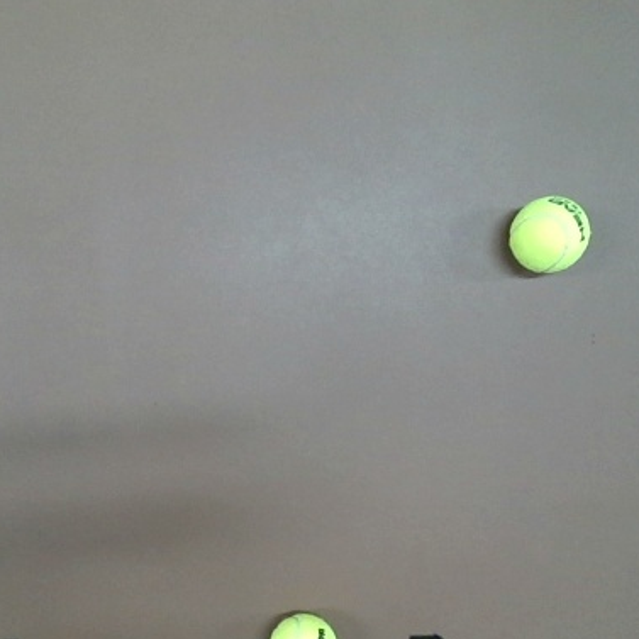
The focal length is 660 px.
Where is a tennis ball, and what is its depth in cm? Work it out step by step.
Position in the image: (551, 227)
Endpoints: (523, 208), (575, 260)
Size in pixels = √((575 − 523)² + (260 − 208)²) = 74 px
Physical size ≈ 6.4 cm
Depth = focal length × physical size / size in pixels = 660 × 6.4 / 74 = 57.1 cm
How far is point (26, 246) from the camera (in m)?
0.622
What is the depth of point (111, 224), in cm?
61.9
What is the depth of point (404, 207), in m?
0.617
